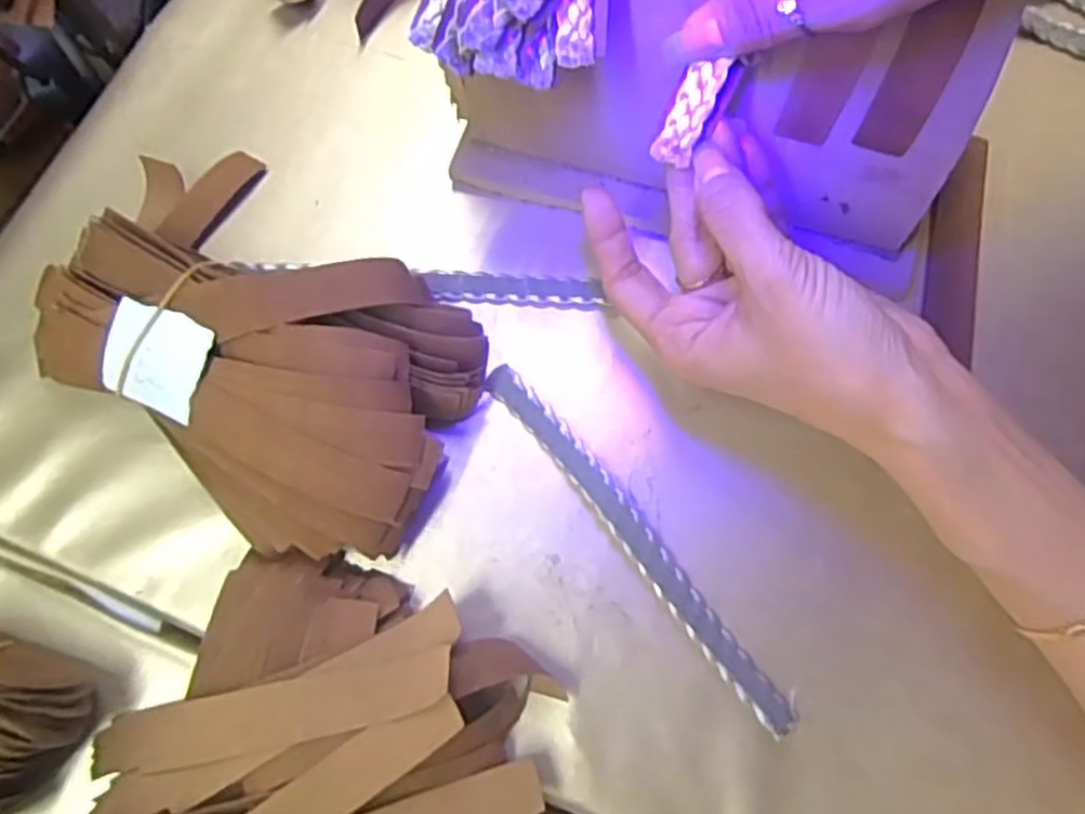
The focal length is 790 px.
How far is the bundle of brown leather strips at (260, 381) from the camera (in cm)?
31.8
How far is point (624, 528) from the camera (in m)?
0.306
